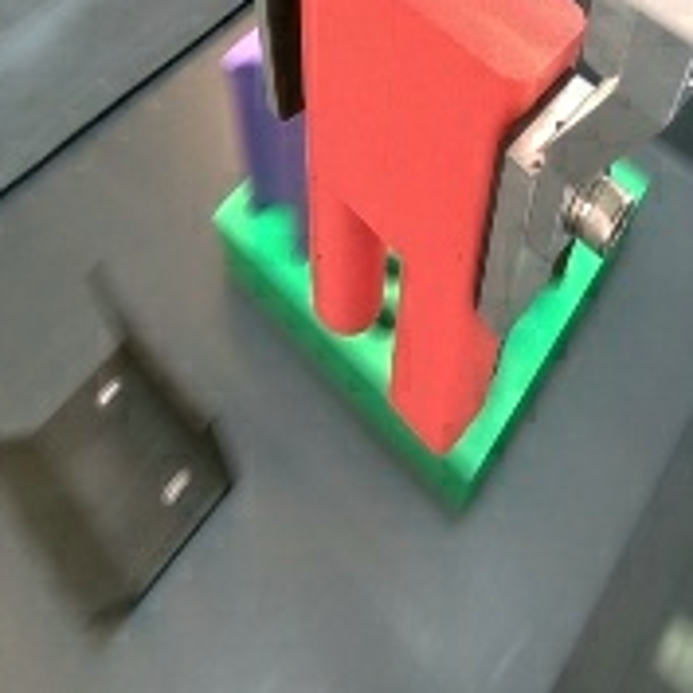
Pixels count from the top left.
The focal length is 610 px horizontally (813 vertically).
Find out if the spot at pixel column 589, row 119 is farther than 40 mm from the camera
[A] No
[B] Yes
Answer: B
What's the range from the camera to the spot at pixel column 5, row 107?
[A] 248 mm
[B] 355 mm
[C] 509 mm
Answer: C
how far apart the spot at pixel column 647, row 303 and the spot at pixel column 5, row 107
[A] 1636 mm
[B] 777 mm
[C] 535 mm
[D] 1127 mm
Answer: C
Estimate how far from the lens the spot at pixel column 244, row 244 is.
[A] 242 mm
[B] 432 mm
Answer: B
